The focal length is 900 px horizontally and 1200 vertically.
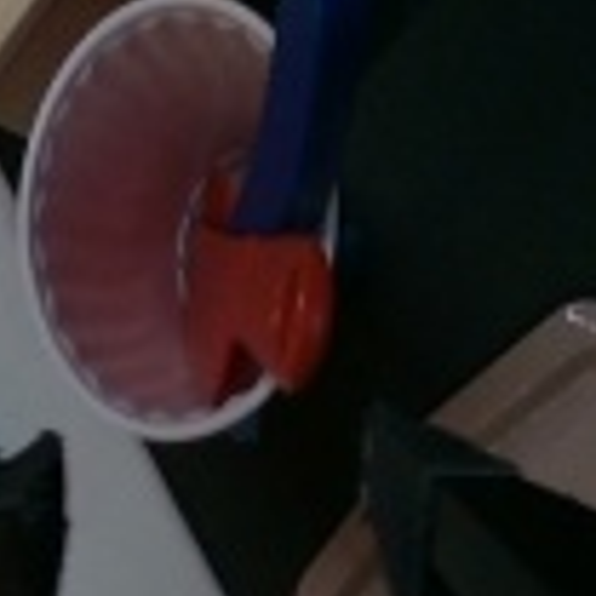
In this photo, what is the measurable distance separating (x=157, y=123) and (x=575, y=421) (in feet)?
0.557

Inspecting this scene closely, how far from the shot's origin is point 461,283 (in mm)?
352

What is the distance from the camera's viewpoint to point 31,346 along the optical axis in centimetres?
39.4

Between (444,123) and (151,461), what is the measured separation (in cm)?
15.7

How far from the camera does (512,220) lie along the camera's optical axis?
13.73 inches

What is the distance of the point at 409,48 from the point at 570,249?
0.083m

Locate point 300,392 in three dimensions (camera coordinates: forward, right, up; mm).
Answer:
(365, 1, -29)

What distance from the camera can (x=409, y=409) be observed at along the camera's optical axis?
0.353 meters

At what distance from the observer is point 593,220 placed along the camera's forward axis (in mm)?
342

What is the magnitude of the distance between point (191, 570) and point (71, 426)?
72 millimetres

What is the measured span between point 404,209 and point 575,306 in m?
0.069

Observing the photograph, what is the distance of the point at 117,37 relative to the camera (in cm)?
27.3

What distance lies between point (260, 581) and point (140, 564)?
0.174 feet

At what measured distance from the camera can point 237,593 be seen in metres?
0.369

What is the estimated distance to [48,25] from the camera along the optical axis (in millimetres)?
307

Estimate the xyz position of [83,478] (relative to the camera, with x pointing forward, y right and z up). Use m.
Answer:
(0.384, -0.094, -0.059)

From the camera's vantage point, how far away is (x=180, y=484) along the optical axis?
376 millimetres

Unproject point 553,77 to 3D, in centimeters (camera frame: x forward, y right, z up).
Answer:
(34.8, 9.2, 6.0)
